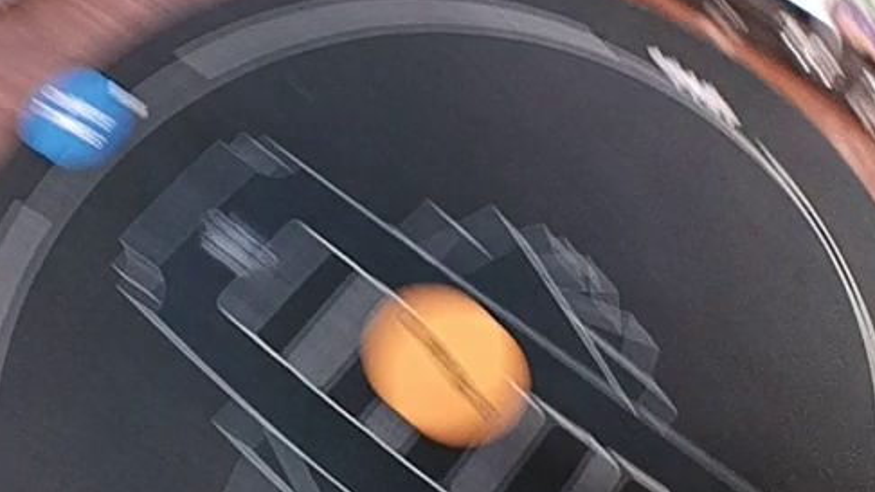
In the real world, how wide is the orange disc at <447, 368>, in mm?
63
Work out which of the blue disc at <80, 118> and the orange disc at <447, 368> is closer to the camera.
orange disc
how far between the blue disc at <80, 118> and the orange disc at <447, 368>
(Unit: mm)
198
